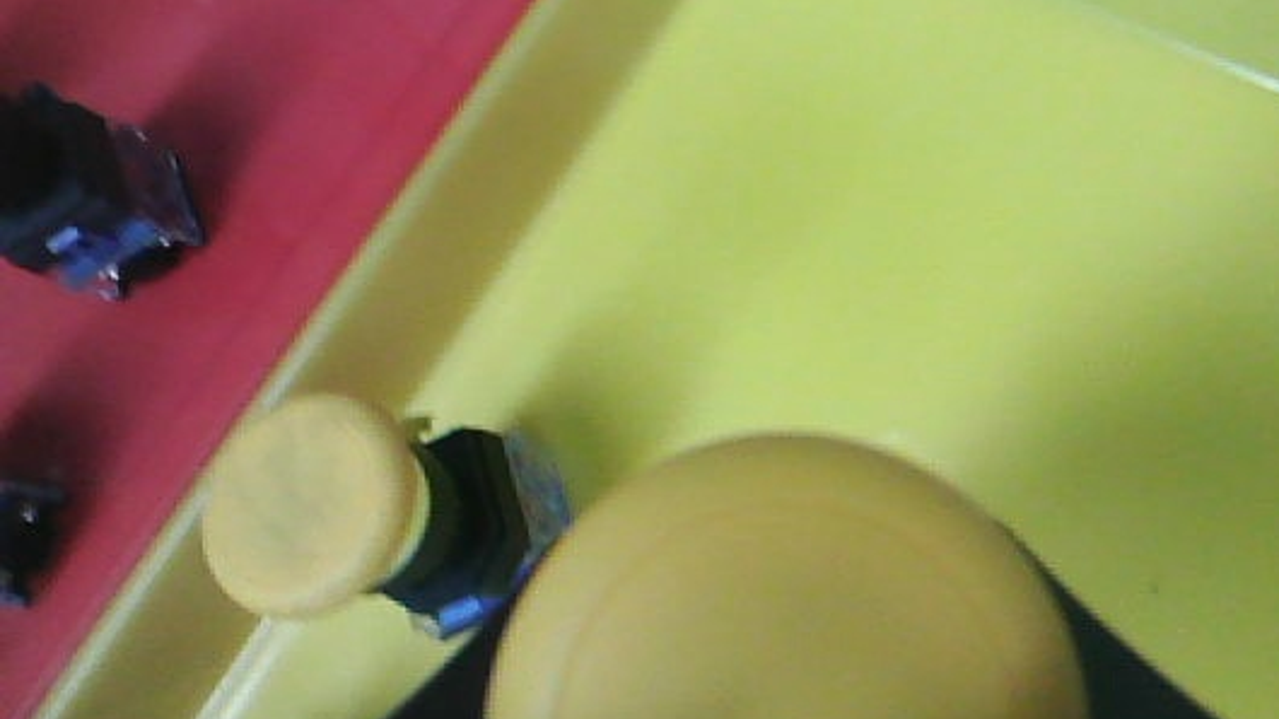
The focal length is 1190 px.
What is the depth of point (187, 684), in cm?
27.2
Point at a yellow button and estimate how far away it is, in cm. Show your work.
Location: (785, 679)
Edge pixels: (495, 669), (1075, 669)
Size in pixels = 1075 - 495 = 580 px
Actual size ≈ 3.9 cm
Distance from the camera = focal length * actual size / size in pixels = 1190 * 3.9 / 580 = 8.0 cm
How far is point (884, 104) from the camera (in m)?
0.28
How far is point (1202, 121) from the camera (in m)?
0.26
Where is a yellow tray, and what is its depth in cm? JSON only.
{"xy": [930, 124], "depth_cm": 27.6}
